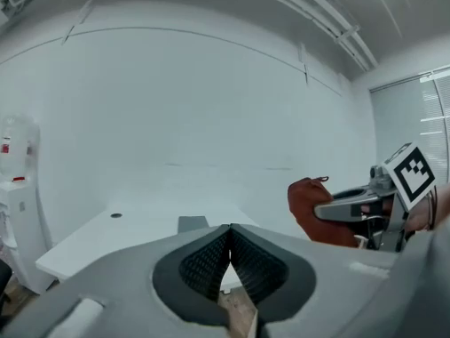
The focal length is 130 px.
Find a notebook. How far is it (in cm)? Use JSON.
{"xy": [192, 224], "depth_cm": 63.7}
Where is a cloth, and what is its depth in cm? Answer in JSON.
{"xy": [303, 199], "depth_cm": 21.5}
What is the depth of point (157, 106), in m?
0.785
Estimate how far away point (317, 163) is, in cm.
127.4
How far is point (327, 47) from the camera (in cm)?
161.6
